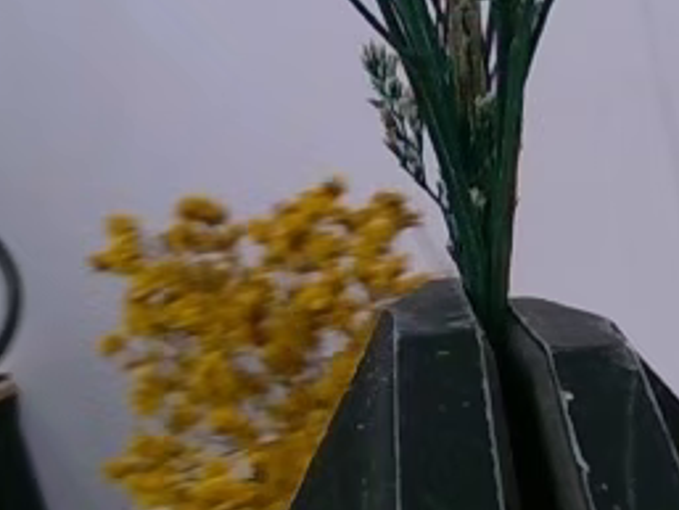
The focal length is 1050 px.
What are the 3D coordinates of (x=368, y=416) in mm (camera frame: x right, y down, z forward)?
(2, 11, 73)

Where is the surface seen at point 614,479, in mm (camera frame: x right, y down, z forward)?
(17, 14, 65)

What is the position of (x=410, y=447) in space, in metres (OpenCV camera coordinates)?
(0.005, 0.012, 0.068)

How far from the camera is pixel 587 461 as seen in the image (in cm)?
6.7

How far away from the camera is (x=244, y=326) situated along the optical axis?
255 millimetres

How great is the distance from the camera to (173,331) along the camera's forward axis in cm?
25.8

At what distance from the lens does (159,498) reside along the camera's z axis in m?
0.254

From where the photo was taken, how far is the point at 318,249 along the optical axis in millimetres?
259

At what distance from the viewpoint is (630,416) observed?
0.071 metres

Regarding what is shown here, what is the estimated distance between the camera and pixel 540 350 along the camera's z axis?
7.8cm

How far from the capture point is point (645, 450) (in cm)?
6.8

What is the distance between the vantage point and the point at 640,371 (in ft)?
0.247
